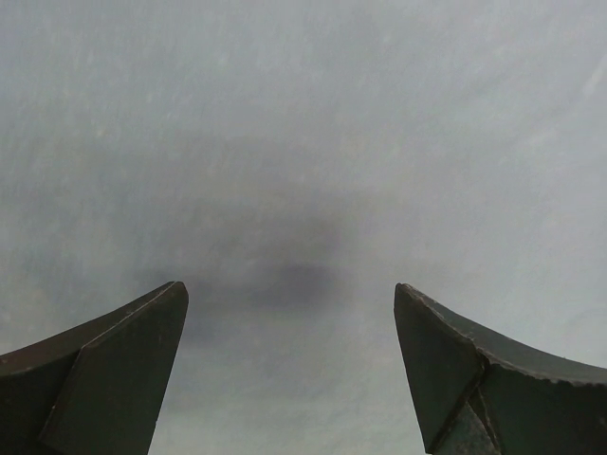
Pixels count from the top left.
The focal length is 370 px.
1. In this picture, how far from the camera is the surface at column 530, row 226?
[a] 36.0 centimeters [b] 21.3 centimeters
b
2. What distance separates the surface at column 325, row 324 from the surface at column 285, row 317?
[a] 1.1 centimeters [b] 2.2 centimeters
b
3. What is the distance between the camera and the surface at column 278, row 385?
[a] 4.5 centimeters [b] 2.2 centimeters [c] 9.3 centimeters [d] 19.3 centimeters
d
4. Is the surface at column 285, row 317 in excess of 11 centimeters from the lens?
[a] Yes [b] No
a
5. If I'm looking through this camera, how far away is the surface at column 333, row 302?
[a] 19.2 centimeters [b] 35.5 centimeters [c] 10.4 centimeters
a
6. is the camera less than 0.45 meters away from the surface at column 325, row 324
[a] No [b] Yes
b
